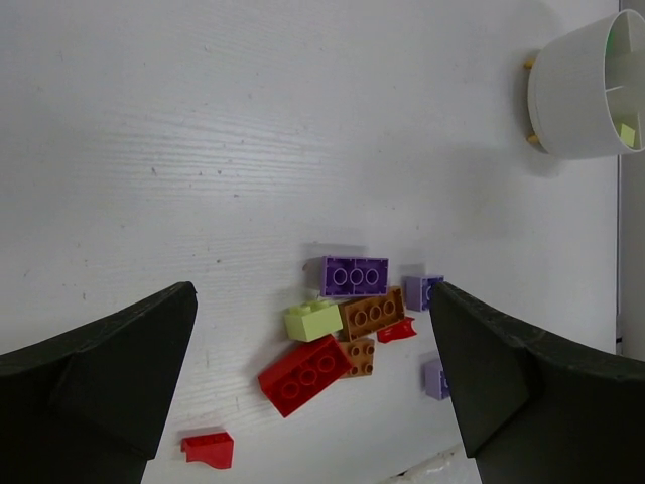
Tell me whether the point at (x=9, y=161) is closer to the camera than the point at (x=494, y=384).
a. Yes b. No
b
Estimate the camera's range to the point at (x=226, y=239).
a. 0.63 m b. 0.42 m c. 0.94 m d. 0.28 m
d
I'd like to know how much farther the point at (x=410, y=16) is than the point at (x=122, y=65) from where the camera is.
a. 0.08 m b. 0.22 m c. 0.13 m d. 0.37 m
c
What is the depth value of the point at (x=619, y=207)?
a. 1.15 m b. 1.98 m c. 0.67 m
c
How far does the point at (x=331, y=256) lie from the point of view of this shot?
a. 1.02 m b. 0.17 m c. 0.30 m d. 0.56 m
c
What's the 3D distance the point at (x=619, y=207) to the point at (x=410, y=16)?
a. 0.54 m b. 0.34 m c. 0.13 m d. 0.21 m
a
Tell me how far it is between the point at (x=9, y=161) and the point at (x=331, y=256).
a. 0.11 m b. 0.06 m c. 0.03 m d. 0.21 m
d
